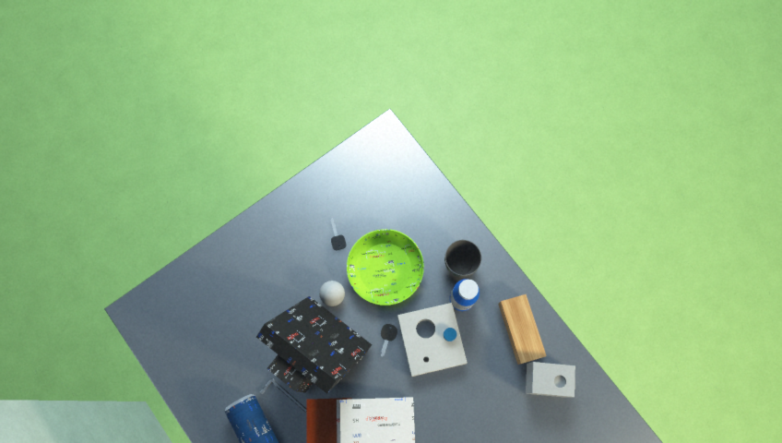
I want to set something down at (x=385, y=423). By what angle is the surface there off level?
~23°

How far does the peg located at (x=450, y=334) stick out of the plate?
~1 cm

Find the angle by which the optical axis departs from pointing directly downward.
~15°

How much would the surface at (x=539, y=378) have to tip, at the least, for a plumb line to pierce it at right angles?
~0°

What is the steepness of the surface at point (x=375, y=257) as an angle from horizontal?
~0°

